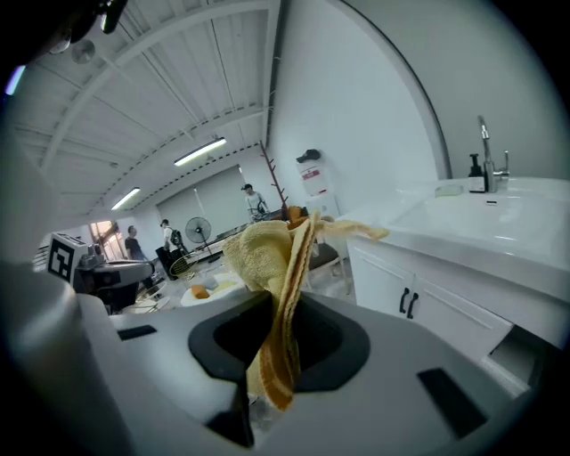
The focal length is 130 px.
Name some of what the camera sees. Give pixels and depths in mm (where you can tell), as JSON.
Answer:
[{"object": "cabinet", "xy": [419, 299]}, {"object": "cloth", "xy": [276, 293], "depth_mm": 96}]

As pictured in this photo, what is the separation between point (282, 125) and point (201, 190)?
321.3cm

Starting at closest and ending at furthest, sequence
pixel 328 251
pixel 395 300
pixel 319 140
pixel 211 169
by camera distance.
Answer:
1. pixel 395 300
2. pixel 328 251
3. pixel 319 140
4. pixel 211 169

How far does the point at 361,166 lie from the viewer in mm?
906

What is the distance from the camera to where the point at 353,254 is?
593mm

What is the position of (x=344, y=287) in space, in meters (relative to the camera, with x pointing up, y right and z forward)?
(-0.606, 0.584, 1.182)

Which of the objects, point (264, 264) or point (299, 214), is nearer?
point (264, 264)

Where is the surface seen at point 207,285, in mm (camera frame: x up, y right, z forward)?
(-889, -1139, 1727)

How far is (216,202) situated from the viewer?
13.238 feet

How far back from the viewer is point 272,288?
98 millimetres

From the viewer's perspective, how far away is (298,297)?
3.55 inches

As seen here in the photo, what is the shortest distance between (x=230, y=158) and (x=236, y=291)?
3987 mm

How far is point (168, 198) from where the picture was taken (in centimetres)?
358.9

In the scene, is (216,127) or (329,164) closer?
(329,164)

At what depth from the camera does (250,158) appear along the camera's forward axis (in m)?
4.015

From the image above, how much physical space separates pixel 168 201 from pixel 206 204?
134.5 centimetres

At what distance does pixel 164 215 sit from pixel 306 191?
4.802m

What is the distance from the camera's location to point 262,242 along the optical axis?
10.9 cm
